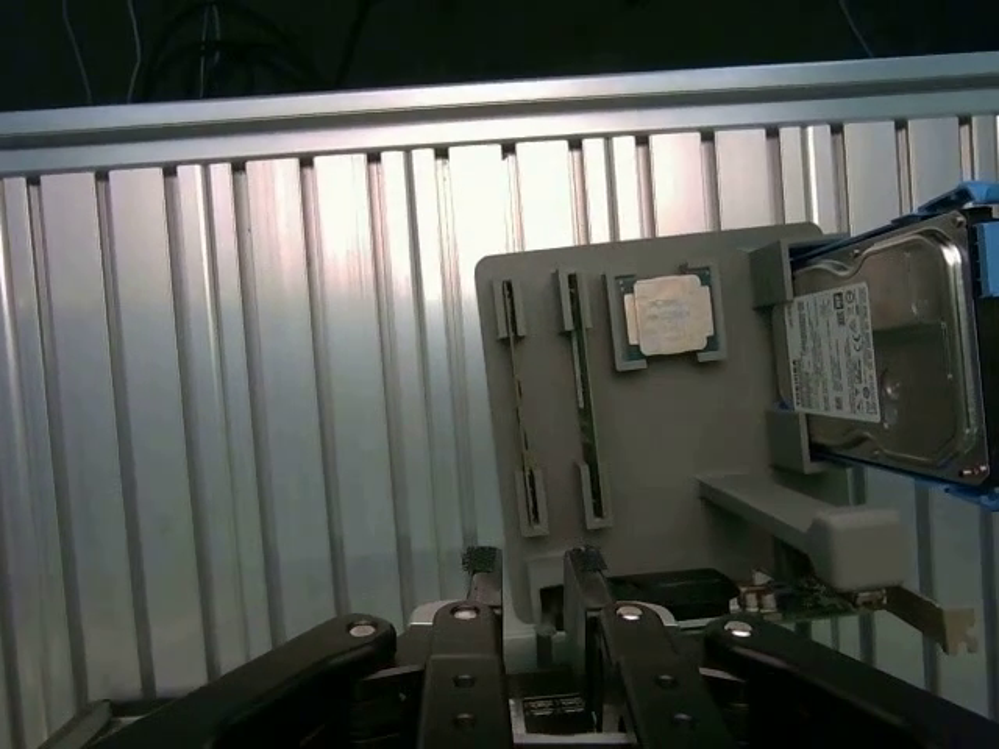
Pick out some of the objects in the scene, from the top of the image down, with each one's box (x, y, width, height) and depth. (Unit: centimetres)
hard disk drive: [773, 186, 226, 302], 25.5 cm
gray plastic tray: [476, 225, 345, 396], 35.9 cm

